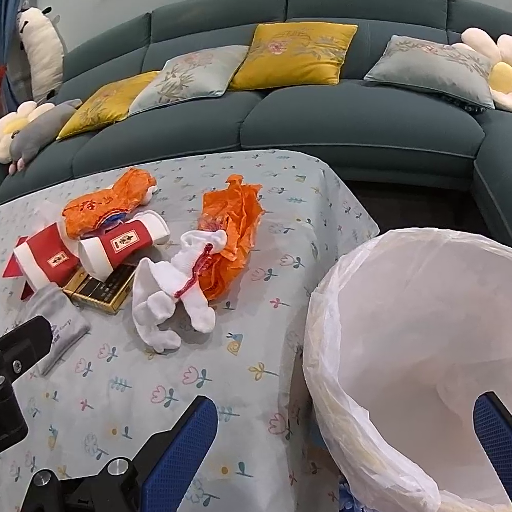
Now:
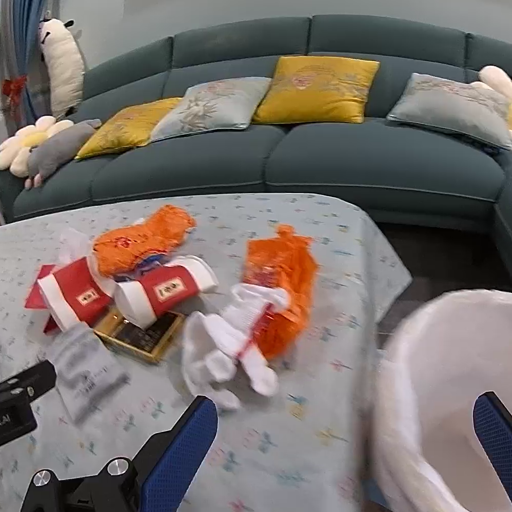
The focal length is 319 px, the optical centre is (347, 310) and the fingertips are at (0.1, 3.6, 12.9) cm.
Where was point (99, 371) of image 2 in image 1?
[64, 324]
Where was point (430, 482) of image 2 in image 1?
[354, 420]
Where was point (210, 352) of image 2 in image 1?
[154, 293]
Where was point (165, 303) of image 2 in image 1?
[120, 254]
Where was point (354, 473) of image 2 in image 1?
[286, 409]
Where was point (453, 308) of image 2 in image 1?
[398, 245]
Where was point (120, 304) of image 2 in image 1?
[83, 261]
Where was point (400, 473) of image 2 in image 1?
[324, 409]
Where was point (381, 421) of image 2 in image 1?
[306, 353]
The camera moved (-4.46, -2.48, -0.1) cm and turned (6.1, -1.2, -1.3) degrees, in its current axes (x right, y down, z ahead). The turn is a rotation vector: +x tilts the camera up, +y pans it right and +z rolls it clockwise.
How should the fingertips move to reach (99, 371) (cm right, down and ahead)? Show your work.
Same point in image 1: (64, 324)
Lens distortion: too large to triangulate
Estimated depth ≈ 22.1 cm
Right of the camera ≈ -22.5 cm
Down from the camera ≈ 5.5 cm
From the fingertips = (right, down, depth) - fingertips = (-22.5, 5.5, 22.1) - (0.1, 3.6, 12.9) = (-22.6, 1.9, 9.2) cm
Between the fingers? no
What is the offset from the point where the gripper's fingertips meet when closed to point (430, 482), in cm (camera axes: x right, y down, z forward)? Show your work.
Same point in image 1: (354, 420)
Lens distortion: too large to triangulate
Estimated depth ≈ 16.2 cm
Right of the camera ≈ 4.9 cm
Down from the camera ≈ 10.0 cm
From the fingertips = (right, down, depth) - fingertips = (4.9, 10.0, 16.2) - (0.1, 3.6, 12.9) = (4.8, 6.4, 3.3) cm
Between the fingers? no
